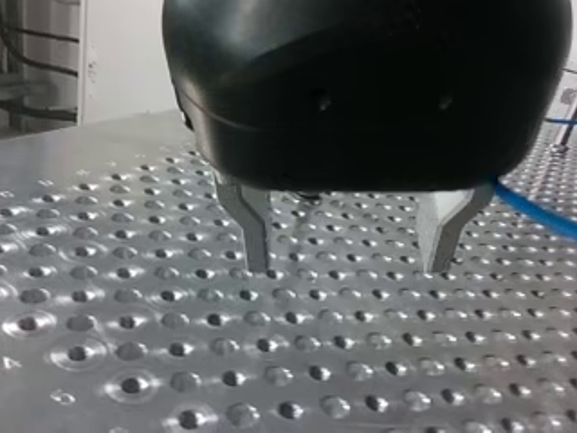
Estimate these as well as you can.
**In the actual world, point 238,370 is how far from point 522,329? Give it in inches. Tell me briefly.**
Straight-line distance, point 238,370 to point 522,329: 4.9 inches.

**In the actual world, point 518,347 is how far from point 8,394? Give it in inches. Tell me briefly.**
Straight-line distance, point 518,347 to point 8,394: 6.9 inches.

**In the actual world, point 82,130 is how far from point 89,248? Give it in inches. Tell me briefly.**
Straight-line distance, point 82,130 to point 89,248: 5.1 inches.

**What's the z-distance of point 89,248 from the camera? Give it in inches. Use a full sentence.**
The distance from the camera to point 89,248 is 8.3 inches.

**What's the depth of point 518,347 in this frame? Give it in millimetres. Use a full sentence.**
From the lens, point 518,347 is about 211 millimetres away.

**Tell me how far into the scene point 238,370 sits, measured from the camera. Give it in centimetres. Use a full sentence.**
The distance between the lens and point 238,370 is 16.8 centimetres.

